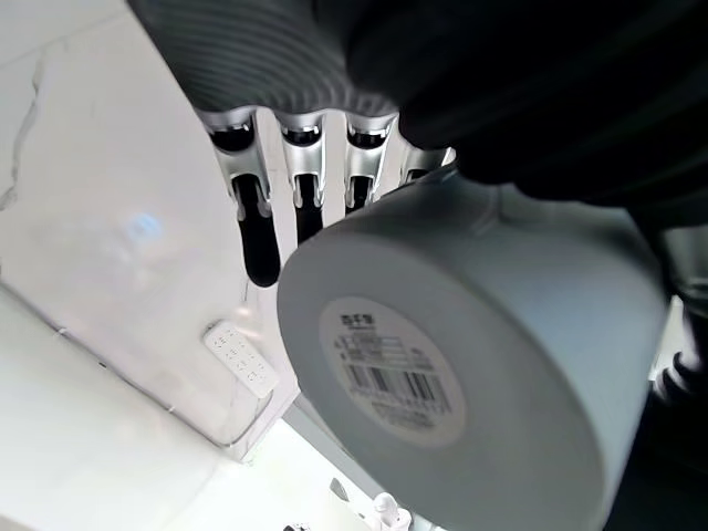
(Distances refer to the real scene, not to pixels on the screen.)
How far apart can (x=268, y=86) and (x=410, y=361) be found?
7.0cm

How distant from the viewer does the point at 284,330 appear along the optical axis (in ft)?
0.359

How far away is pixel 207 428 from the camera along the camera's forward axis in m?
0.791

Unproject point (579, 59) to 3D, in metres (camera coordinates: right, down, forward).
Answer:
(0.028, -0.030, 0.045)

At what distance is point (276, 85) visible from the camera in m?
0.077

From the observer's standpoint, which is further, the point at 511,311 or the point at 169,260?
the point at 169,260

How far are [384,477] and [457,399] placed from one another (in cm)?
5.1

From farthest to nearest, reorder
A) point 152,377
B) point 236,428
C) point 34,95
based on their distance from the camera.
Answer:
point 236,428 > point 152,377 > point 34,95

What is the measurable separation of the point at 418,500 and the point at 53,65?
2.762ft

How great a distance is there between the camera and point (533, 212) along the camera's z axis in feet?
0.244

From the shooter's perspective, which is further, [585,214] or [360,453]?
[360,453]

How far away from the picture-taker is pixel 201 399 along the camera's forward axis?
77.5cm

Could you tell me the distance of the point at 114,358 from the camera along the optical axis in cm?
66.1

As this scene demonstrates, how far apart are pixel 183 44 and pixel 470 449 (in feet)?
0.344

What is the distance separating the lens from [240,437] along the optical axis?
843 millimetres

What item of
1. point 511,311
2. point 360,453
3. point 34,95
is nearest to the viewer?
point 511,311

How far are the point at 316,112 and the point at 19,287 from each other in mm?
740

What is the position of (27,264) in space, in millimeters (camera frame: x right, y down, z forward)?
(-567, -34, 575)

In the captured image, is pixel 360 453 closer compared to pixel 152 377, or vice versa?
pixel 360 453

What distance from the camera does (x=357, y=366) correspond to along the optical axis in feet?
0.302

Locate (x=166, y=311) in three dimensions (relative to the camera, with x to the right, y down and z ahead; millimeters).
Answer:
(-409, 54, 713)

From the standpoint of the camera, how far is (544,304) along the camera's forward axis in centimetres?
6.5
